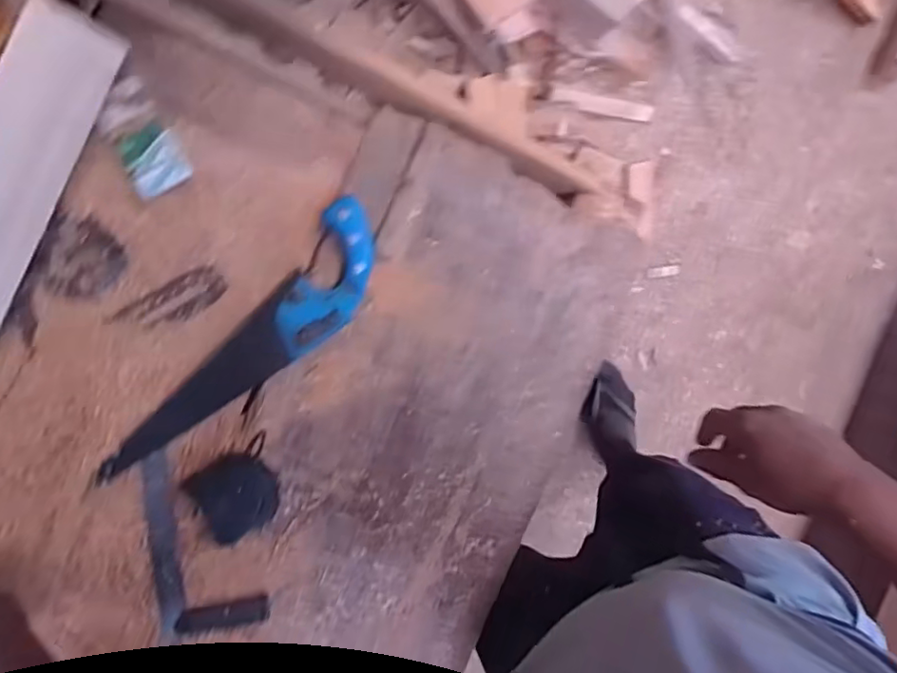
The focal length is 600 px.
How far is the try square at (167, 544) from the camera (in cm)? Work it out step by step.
Edges: (165, 450), (189, 636)
True size ≈ 20.9 cm
Size in the image = √((189 − 165)² + (636 − 450)²) = 188 px
Depth = focal length × true size ÷ size in the image = 600 × 20.9 ÷ 188 = 66.7 cm
